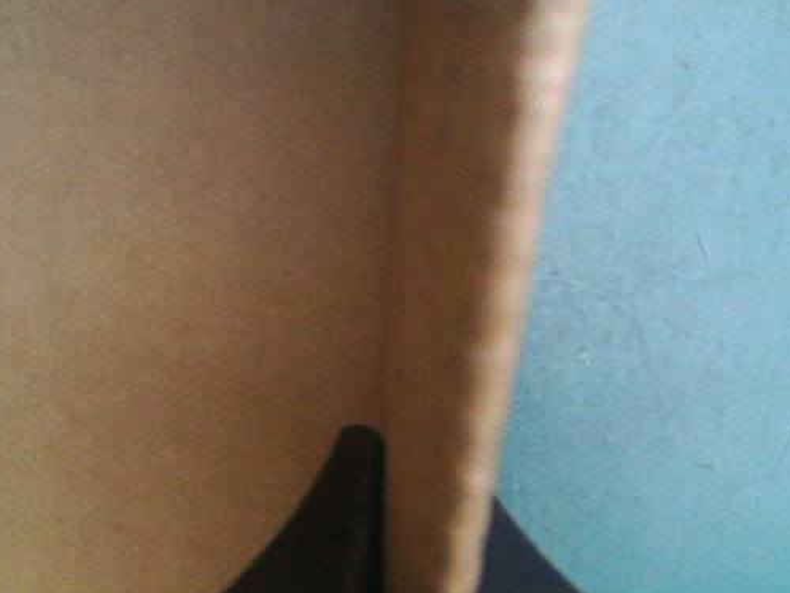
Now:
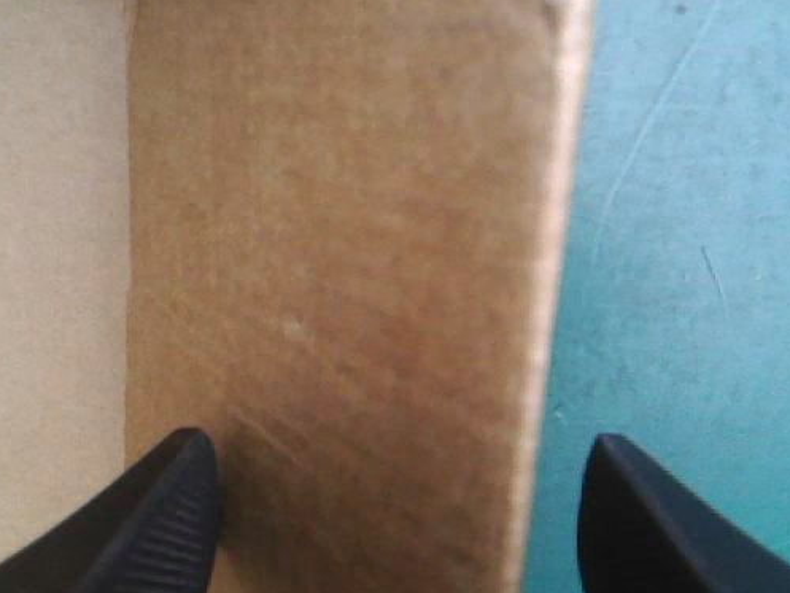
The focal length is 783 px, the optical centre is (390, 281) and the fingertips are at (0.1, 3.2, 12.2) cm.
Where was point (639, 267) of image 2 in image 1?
[650, 243]
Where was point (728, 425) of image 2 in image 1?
[714, 374]
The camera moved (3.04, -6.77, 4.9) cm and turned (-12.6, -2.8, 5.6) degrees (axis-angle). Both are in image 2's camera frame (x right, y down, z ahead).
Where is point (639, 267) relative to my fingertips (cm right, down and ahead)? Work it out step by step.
In image 1: (650, 243)
Lens distortion: small
With the camera's turn undone = (650, 243) rotated by (12.6, 2.8, -5.6) degrees = (691, 34)
Disparity in y = 34 - 267 = -233 px
Pixels from centre = 34 - 281 = -247 px
Depth = (focal length * move down - pixels from centre * move ahead) / disparity = (783 * (-6.77) - (-247) * 4.9) / (-233) = (-5300.91 - (-1210.3)) / (-233) = -4090.61 / (-233) = 17.6 cm
Right of the camera = (x - centre x) * depth / focal length = (639 - 390) * 17.6 / 783 = 5.6 cm
Down from the camera = (y - centre y) * depth / focal length = (267 - 281) * 17.6 / 783 = -0.3 cm
Offset = (right, down, depth) - fingertips = (5.6, -0.3, 17.6) - (0.1, 3.2, 12.2) = (5.5, -3.5, 5.4) cm
Would closing now pinch that exact spot? no
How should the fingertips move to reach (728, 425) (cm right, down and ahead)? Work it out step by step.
In image 1: (714, 374)
Lens distortion: small
With the camera's turn undone = (714, 374) rotated by (12.6, 2.8, -5.6) degrees = (760, 167)
Disparity in y = 167 - 425 = -258 px
Pixels from centre = 167 - 281 = -114 px
Depth = (focal length * move down - pixels from centre * move ahead) / disparity = (783 * (-6.77) - (-114) * 4.9) / (-258) = (-5300.91 - (-558.6)) / (-258) = -4742.31 / (-258) = 18.4 cm
Right of the camera = (x - centre x) * depth / focal length = (728 - 390) * 18.4 / 783 = 7.9 cm
Down from the camera = (y - centre y) * depth / focal length = (425 - 281) * 18.4 / 783 = 3.4 cm
Offset = (right, down, depth) - fingertips = (7.9, 3.4, 18.4) - (0.1, 3.2, 12.2) = (7.8, 0.2, 6.2) cm
Would closing now pinch that exact spot? no
